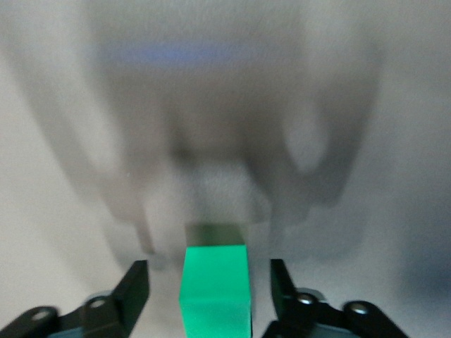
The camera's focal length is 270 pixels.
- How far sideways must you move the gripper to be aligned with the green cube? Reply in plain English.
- Seen from the wrist camera, the green cube is offset from the fingertips by 0.2 in right.
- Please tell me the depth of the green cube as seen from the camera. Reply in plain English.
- The estimated depth of the green cube from the camera is 5.1 in.
